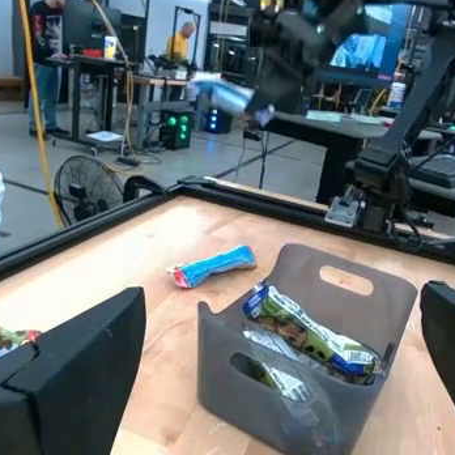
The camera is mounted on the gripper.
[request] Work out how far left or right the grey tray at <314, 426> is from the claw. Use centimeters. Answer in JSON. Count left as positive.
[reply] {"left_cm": -3.8}
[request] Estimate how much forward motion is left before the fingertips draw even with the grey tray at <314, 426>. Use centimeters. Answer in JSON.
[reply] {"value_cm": 12.3}
